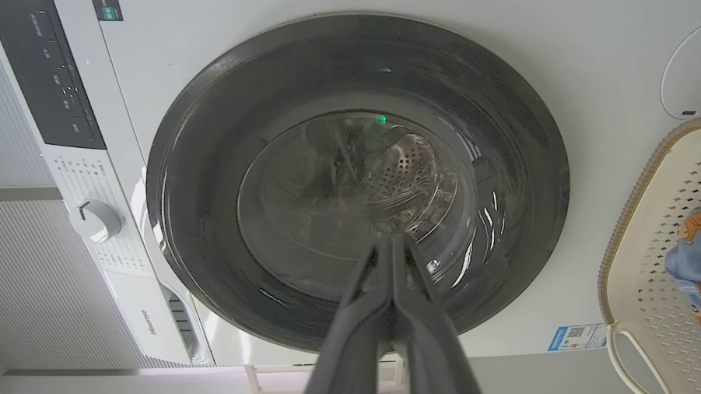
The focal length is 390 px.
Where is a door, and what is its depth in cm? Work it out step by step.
Pixel: (209, 134)
Endpoints: (149, 205), (564, 150)
Size in the image = √((564 - 149)² + (205 - 150)²) = 419 px
Physical size ≈ 45.1 cm
Distance = focal length × physical size / size in the image = 390 × 45.1 / 419 = 42.0 cm
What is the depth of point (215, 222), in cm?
45.0
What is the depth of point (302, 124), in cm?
42.5
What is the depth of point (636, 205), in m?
0.457
